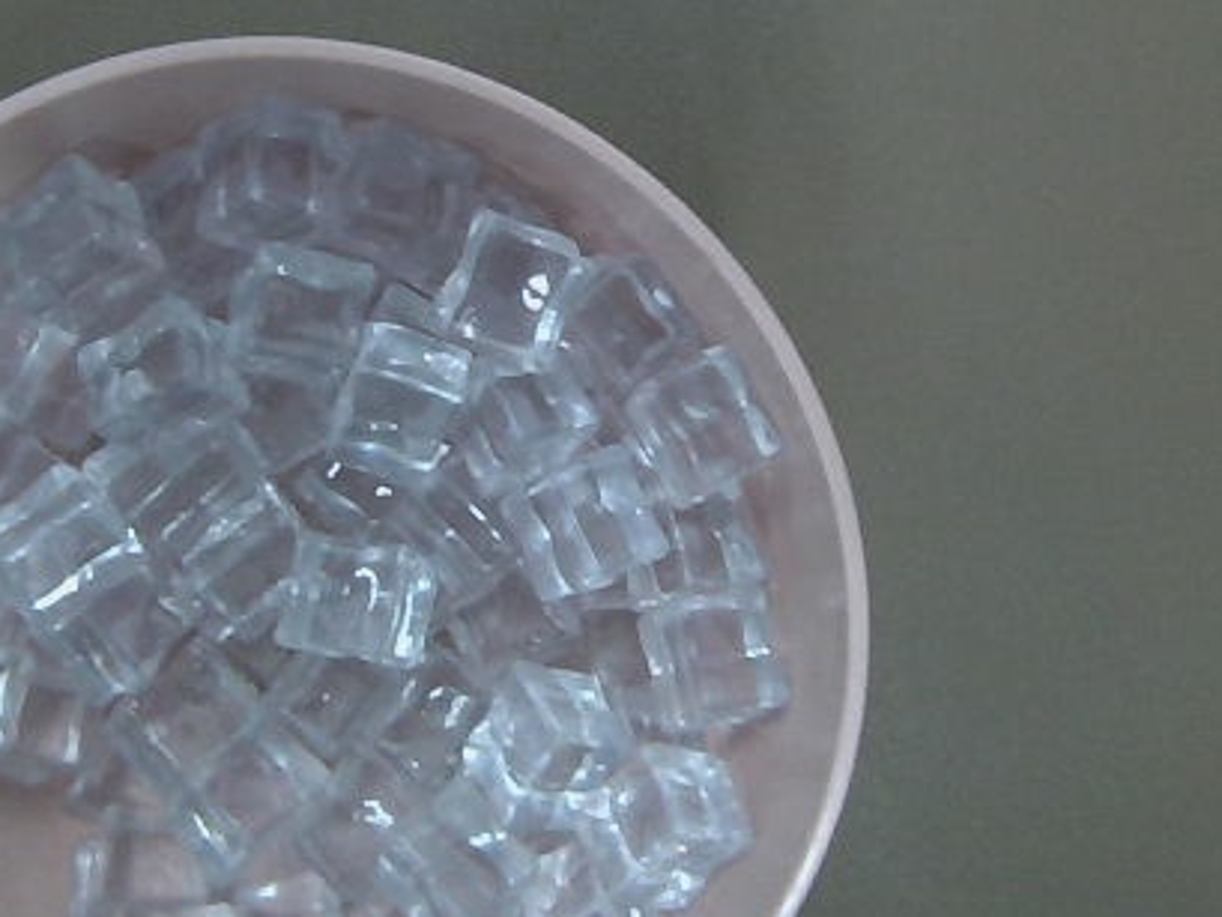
the ice distance to camera (inches) = 11.0
width of the ice in scene (inches) = 1.2
